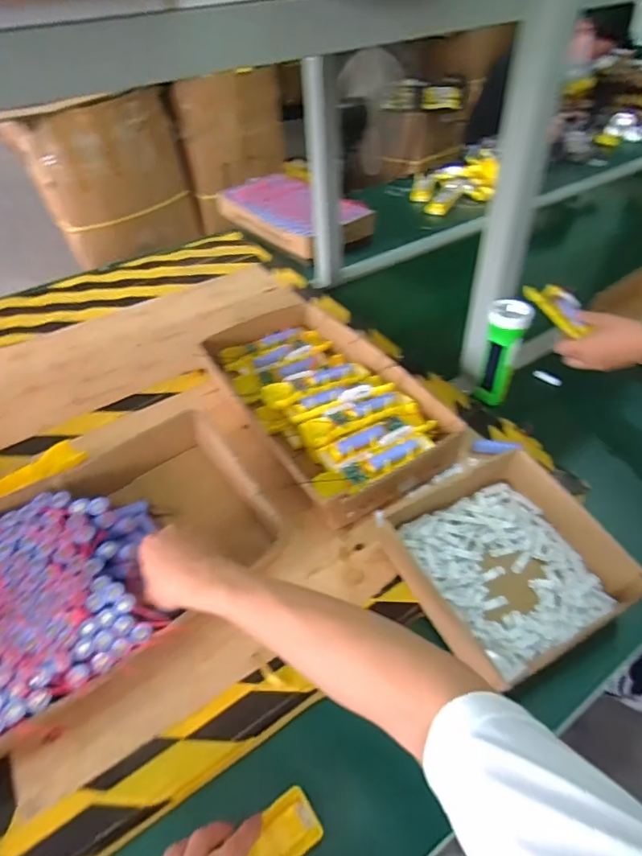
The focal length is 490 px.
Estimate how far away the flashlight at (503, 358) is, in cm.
73.8
